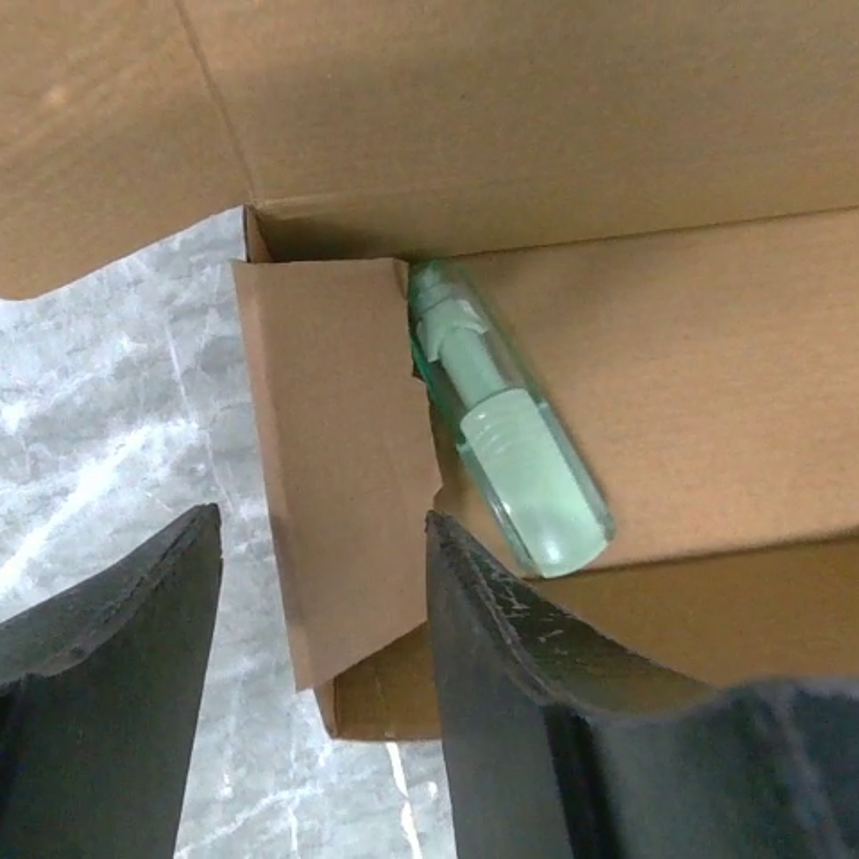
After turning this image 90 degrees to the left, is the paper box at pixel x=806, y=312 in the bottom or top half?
top
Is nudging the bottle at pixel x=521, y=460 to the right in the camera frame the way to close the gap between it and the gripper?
no
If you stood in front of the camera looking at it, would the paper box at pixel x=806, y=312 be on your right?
no
